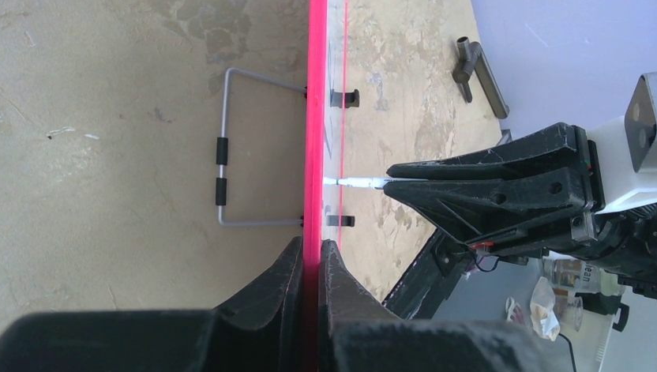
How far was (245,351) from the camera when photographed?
0.046 metres

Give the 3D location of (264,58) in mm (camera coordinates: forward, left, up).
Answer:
(360, 67, 134)

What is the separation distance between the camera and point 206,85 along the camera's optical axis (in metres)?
0.320

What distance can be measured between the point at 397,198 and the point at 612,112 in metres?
0.631

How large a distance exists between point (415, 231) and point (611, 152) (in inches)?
14.45

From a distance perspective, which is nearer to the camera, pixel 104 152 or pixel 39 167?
pixel 39 167

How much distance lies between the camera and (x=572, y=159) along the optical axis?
0.208 meters

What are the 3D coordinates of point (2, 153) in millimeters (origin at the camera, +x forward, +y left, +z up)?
(229, 220, 22)

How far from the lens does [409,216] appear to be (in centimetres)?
53.9

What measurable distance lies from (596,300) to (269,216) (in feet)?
4.128

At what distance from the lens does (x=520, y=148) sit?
225mm

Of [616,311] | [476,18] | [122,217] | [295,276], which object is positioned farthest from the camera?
[616,311]

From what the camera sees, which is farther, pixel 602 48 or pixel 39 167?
pixel 602 48

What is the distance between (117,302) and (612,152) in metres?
0.368

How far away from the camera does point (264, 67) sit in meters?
0.360

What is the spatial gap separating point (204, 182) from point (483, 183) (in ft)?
0.790

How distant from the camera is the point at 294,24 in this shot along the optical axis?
1.260 feet

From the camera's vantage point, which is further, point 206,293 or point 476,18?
point 476,18

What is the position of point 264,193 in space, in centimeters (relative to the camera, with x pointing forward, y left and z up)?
(36.4, 6.8, -0.9)

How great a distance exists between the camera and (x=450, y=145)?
619 millimetres

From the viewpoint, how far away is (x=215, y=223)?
0.328 metres

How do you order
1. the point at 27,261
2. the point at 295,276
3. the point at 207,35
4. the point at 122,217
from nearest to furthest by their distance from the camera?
1. the point at 295,276
2. the point at 27,261
3. the point at 122,217
4. the point at 207,35

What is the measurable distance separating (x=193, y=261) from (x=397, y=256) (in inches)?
12.41
